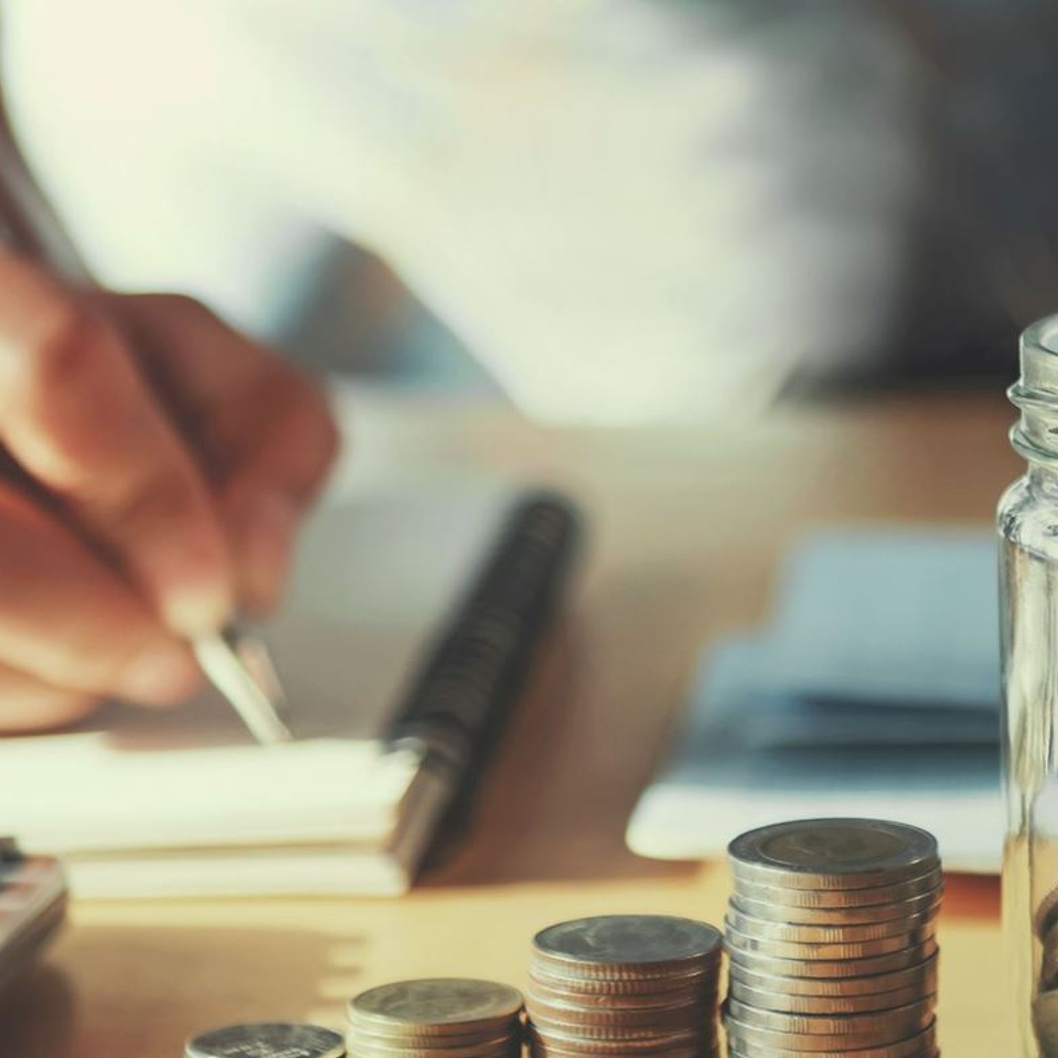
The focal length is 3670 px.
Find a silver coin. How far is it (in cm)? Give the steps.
Position in the image: (836, 966)
Edges: (730, 976), (932, 956)
Size in the image = sqrt((932 - 730)**2 + (976 - 956)**2) = 203 px
Physical size ~ 2.4 cm
Distance from the camera = focal length * physical size / size in the image = 3670 * 2.4 / 203 = 43.4 cm
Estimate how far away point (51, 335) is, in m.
0.57
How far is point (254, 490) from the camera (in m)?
0.63
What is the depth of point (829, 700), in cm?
58.4
